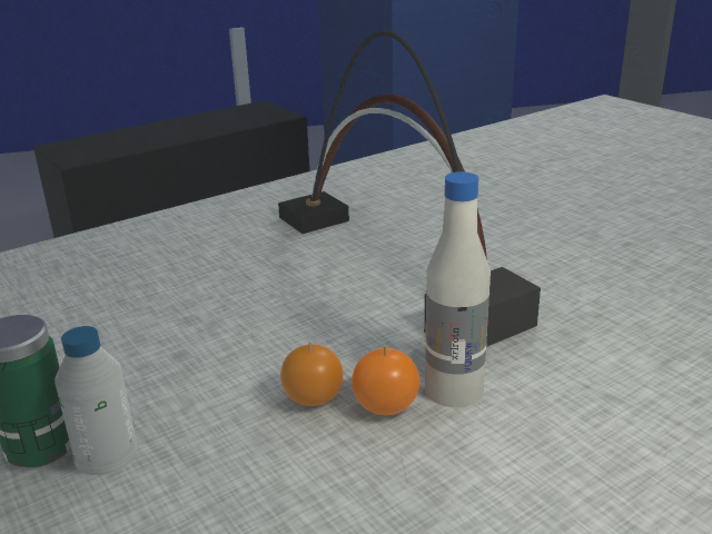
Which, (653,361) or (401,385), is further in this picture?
(653,361)

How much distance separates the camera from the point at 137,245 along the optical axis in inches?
44.23

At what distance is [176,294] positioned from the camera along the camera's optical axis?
98.7cm

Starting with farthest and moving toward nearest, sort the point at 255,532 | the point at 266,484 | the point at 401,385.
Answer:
the point at 401,385 → the point at 266,484 → the point at 255,532

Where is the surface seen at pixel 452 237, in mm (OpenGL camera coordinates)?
(87, 27, -694)

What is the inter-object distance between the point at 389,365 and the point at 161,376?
26.1 cm

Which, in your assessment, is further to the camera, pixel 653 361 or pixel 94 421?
pixel 653 361

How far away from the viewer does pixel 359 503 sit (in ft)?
2.127

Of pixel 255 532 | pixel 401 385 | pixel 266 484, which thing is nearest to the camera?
pixel 255 532

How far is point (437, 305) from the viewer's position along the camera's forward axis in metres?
0.717

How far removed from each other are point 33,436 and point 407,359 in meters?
0.346

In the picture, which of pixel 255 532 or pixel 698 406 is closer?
pixel 255 532

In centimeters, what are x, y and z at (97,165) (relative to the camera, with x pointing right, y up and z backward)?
(-77.4, 30.4, -229.7)

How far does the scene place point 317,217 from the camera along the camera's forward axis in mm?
1143

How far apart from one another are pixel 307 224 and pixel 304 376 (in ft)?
1.430

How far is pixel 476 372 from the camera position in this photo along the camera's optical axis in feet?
2.455

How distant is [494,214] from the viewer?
1188mm

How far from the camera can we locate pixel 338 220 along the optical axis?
1.167 m

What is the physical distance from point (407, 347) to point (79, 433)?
35.9cm

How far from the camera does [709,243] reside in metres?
1.075

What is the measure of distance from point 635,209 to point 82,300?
32.33 inches

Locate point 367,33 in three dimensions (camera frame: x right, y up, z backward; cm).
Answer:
(3.2, 64.1, -210.6)

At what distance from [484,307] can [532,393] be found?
121mm
